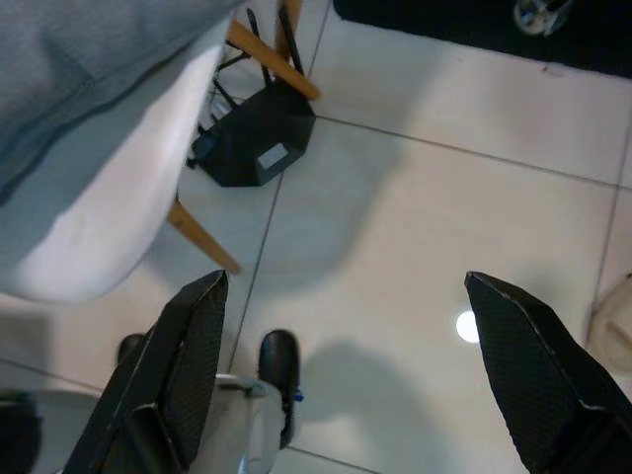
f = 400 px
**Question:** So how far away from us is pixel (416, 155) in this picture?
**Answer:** approx. 71.3 centimeters

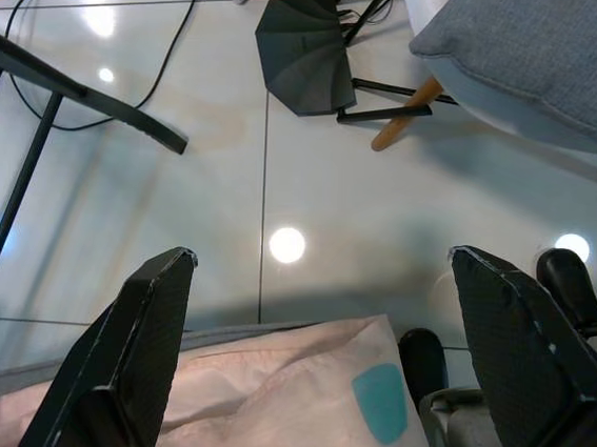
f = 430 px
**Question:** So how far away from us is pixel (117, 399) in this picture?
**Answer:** approx. 6.8 centimeters

